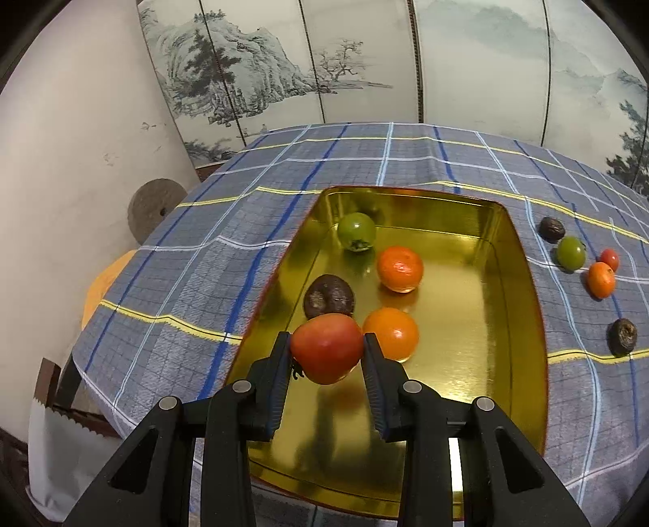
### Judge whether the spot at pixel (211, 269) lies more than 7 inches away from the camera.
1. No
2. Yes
2

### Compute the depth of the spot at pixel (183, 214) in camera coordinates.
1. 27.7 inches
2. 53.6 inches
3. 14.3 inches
3

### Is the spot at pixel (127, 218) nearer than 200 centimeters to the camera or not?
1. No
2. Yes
2

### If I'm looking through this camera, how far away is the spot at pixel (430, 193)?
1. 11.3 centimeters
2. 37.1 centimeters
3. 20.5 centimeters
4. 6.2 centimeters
3

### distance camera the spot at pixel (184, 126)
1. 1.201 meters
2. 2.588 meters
1

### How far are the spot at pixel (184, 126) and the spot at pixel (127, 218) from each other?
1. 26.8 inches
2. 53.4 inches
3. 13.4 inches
1

